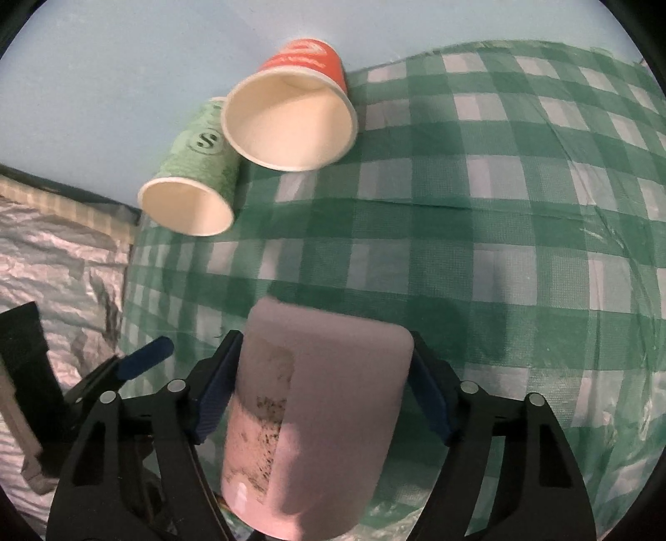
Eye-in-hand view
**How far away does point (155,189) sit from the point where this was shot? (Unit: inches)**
around 6.9 inches

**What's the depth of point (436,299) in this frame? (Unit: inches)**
around 4.6 inches

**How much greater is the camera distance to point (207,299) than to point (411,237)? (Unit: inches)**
around 3.1 inches

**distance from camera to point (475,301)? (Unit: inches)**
around 4.2 inches

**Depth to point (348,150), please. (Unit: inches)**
around 6.4 inches

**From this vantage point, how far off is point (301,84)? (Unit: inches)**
around 7.0 inches

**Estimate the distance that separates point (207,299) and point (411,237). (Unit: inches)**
around 6.8 inches

